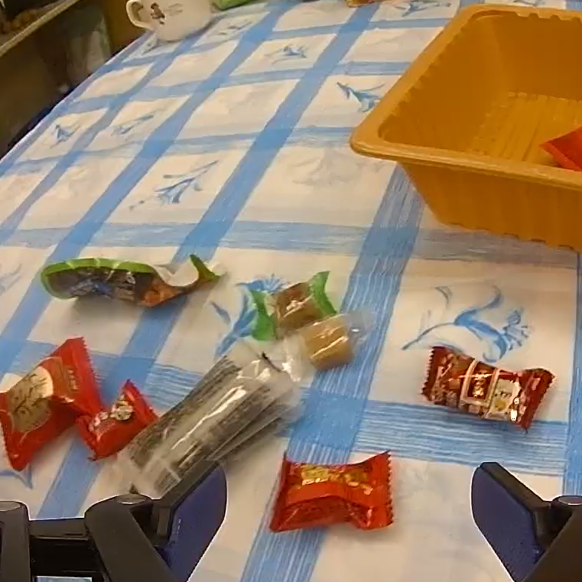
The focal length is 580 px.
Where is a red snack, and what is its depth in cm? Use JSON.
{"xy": [462, 381], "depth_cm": 23.3}
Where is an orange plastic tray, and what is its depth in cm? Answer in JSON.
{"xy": [504, 80], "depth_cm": 38.8}
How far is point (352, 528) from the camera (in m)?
0.22
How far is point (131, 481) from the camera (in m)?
0.24
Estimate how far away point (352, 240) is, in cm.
32.7
